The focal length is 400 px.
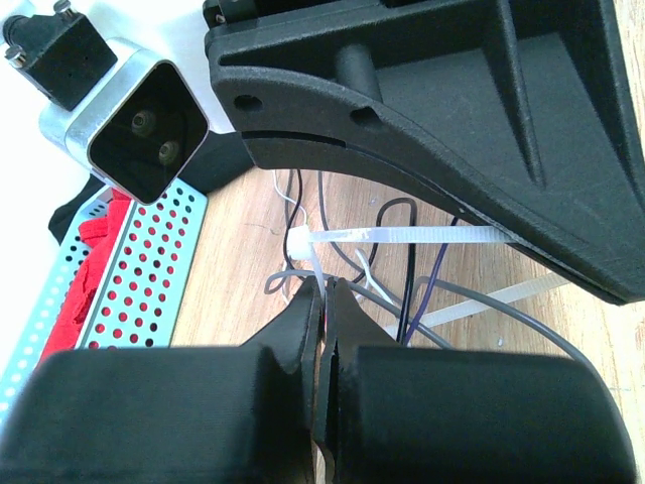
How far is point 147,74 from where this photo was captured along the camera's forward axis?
0.12m

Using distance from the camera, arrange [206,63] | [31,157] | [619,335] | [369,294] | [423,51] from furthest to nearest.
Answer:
[31,157] > [369,294] > [619,335] > [206,63] > [423,51]

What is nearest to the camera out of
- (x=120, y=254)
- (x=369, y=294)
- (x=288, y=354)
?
(x=288, y=354)

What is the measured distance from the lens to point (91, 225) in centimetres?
49.8

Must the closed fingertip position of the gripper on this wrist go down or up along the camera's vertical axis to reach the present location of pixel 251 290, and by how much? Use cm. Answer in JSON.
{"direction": "down", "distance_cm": 2.2}

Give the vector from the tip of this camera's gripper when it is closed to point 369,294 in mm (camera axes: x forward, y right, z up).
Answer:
(90, 34, -13)

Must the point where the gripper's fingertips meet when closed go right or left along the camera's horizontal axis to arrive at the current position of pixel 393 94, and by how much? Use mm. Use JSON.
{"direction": "right", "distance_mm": 24}

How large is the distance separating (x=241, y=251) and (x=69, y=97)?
26.1cm

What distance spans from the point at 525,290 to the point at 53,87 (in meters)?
0.19

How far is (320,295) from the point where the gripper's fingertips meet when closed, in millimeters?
30

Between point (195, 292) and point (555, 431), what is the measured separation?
39.2cm

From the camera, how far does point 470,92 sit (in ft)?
0.33

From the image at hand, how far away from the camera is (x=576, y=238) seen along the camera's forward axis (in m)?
0.09

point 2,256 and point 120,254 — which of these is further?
point 2,256

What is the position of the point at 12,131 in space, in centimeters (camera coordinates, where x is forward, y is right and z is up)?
(52.5, -41.7, 15.0)

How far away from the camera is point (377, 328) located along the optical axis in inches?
3.72

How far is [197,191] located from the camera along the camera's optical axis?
0.45m

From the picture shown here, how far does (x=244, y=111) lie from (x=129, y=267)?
0.994 feet

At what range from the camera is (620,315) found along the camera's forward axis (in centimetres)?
15.3

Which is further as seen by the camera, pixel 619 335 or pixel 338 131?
pixel 619 335

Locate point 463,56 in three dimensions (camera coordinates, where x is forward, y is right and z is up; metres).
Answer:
(0.103, 0.037, 0.049)

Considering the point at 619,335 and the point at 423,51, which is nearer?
the point at 423,51

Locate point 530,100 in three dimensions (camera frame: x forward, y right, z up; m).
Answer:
(0.097, 0.052, 0.036)

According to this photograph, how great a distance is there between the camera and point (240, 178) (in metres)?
0.43

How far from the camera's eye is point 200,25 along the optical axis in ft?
0.36

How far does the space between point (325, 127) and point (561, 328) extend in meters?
0.13

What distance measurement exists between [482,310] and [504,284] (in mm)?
16
